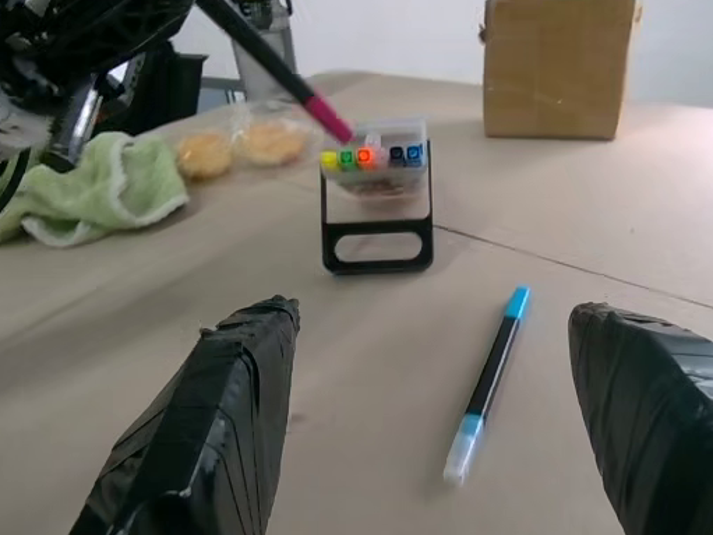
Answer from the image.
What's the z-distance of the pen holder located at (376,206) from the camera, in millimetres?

452 mm

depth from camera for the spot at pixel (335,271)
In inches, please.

15 in

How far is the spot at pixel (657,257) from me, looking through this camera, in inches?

15 in

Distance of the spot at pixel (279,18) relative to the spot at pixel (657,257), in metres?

0.60 m

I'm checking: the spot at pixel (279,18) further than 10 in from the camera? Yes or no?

yes

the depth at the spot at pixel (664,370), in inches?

3 in

